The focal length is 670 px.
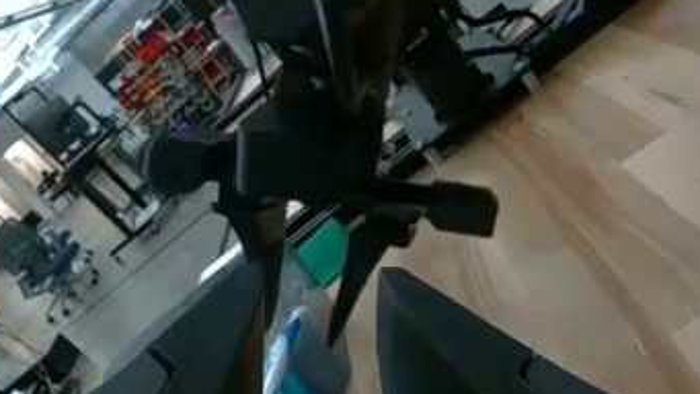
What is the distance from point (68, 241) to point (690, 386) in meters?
5.158

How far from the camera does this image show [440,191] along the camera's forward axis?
0.338 meters

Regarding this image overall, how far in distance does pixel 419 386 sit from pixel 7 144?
211.60 inches

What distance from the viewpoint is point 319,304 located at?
1.640ft

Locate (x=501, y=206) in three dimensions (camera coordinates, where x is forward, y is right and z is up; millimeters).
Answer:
(506, 110, -7)

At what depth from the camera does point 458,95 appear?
62.9cm

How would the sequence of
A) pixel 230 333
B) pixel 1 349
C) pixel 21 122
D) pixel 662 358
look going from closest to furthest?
pixel 230 333, pixel 662 358, pixel 1 349, pixel 21 122

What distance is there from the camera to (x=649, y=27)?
561mm

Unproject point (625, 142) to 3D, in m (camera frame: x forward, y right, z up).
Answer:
(0.461, 0.180, 0.036)

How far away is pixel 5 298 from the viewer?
460.6 cm

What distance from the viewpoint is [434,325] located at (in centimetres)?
8.5

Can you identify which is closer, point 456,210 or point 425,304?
point 425,304

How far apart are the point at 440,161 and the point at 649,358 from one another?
1.153 ft

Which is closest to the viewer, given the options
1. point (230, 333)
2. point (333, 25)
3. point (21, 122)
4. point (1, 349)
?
point (230, 333)

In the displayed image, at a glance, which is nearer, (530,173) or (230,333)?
(230,333)

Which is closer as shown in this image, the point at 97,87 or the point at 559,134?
the point at 559,134

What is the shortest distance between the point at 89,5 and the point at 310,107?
202.76 inches

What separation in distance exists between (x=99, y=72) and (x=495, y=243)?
5.009 metres

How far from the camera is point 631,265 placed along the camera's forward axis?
0.368 metres

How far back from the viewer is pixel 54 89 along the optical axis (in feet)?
16.029

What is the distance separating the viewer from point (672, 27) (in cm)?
53.7

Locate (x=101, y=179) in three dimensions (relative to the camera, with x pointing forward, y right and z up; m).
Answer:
(5.036, -1.954, 0.137)
